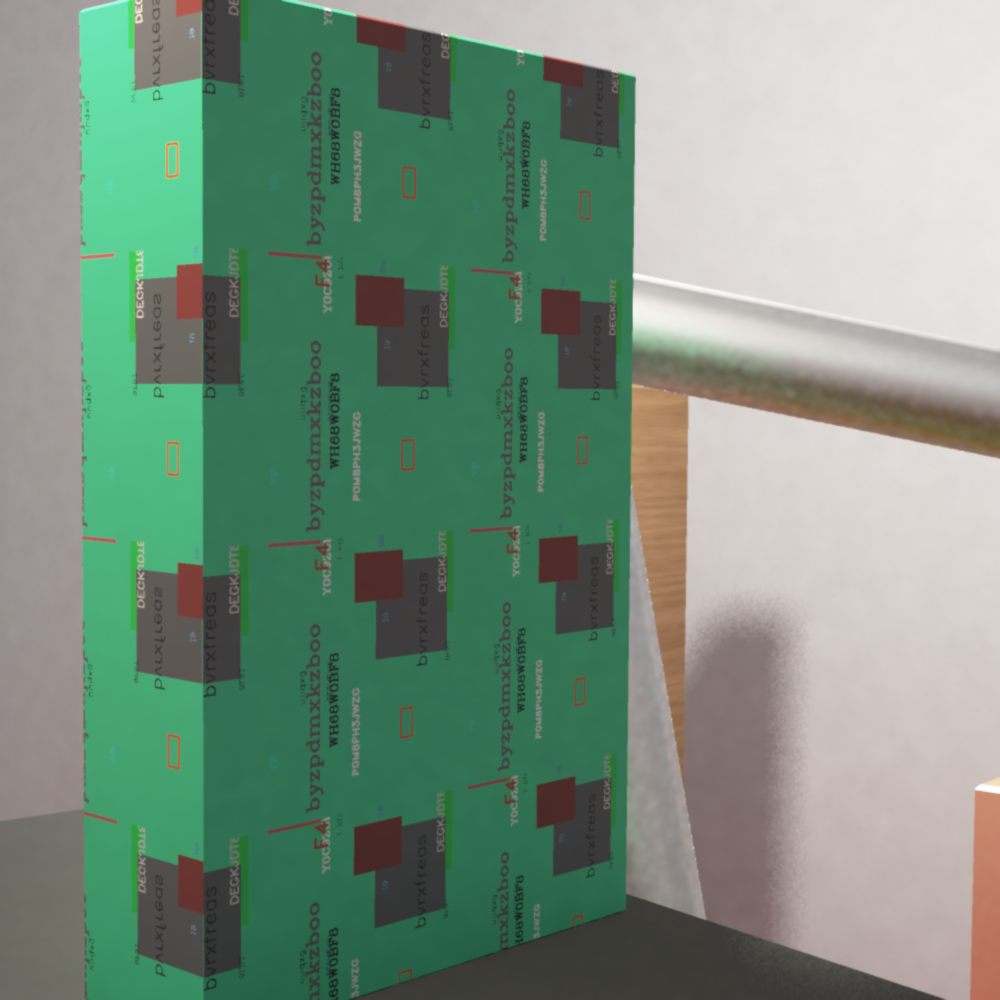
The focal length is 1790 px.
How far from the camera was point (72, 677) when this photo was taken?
4436mm

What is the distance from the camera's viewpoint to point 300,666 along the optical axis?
0.52 meters

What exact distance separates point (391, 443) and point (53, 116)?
4095 millimetres

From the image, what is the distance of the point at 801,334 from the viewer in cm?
81.5

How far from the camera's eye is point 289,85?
51.0 cm

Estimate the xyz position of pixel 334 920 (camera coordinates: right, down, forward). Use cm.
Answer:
(-5.0, 12.6, 53.7)

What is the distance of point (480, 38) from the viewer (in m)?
3.60

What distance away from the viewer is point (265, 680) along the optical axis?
51.3 cm

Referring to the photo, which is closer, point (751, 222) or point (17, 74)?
point (751, 222)

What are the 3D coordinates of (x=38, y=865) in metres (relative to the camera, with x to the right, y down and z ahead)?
(-0.179, 0.142, 0.697)

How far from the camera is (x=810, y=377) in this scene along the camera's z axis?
2.672 ft

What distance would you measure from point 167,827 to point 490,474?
0.15m

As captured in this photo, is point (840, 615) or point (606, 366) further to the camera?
point (840, 615)

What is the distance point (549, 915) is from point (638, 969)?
4.5cm

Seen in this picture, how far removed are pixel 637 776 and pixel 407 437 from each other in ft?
1.05

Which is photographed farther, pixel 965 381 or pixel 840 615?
pixel 840 615

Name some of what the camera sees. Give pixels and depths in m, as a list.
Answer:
- box (348,498): 0.533 m

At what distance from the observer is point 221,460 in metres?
0.50
